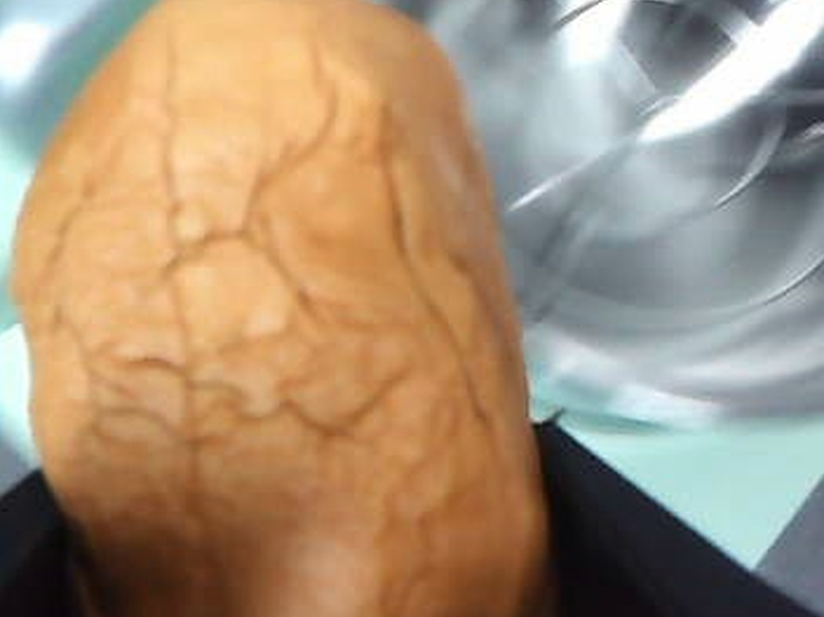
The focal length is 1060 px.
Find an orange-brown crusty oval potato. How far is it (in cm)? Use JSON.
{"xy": [280, 392], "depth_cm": 9.2}
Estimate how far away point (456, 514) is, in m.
0.093
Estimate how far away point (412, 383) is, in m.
0.095
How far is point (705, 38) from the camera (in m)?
0.261
